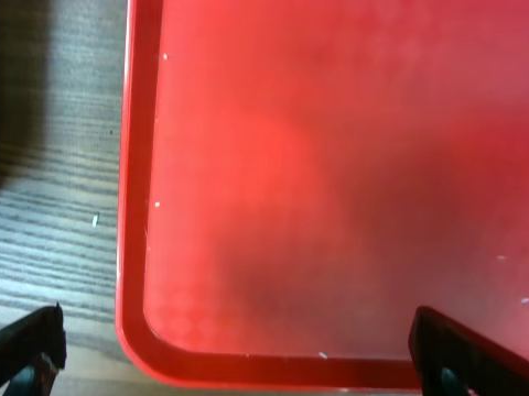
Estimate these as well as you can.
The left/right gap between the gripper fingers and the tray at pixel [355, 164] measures 6.6 cm to the right.
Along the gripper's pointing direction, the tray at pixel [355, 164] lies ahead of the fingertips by 11.9 cm.
